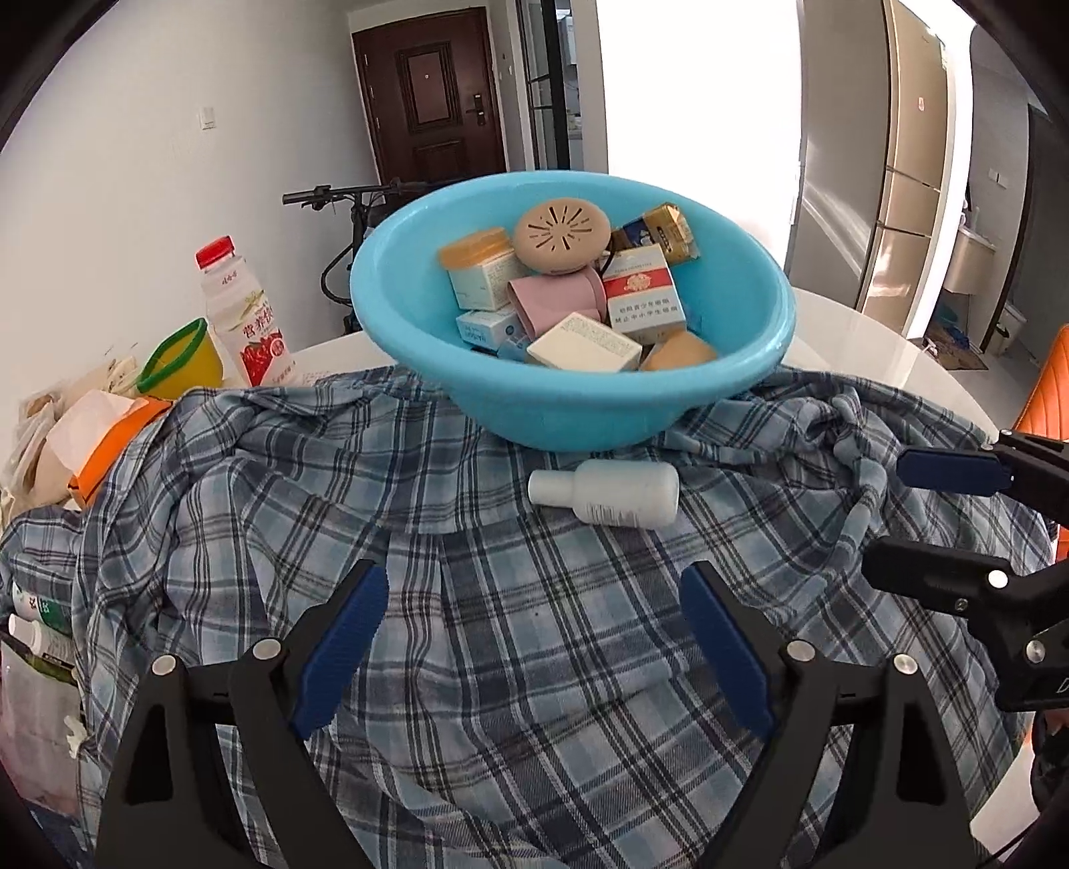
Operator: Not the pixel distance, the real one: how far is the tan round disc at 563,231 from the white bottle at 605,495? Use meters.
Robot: about 0.220 meters
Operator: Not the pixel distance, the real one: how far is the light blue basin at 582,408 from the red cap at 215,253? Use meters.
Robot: about 0.371 meters
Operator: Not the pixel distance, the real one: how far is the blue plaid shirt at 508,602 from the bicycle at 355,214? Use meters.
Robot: about 1.300 meters
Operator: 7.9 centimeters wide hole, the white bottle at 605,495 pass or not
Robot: yes
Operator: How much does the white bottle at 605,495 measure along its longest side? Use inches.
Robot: about 3.7 inches
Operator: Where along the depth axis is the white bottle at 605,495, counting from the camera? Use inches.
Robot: about 9.1 inches
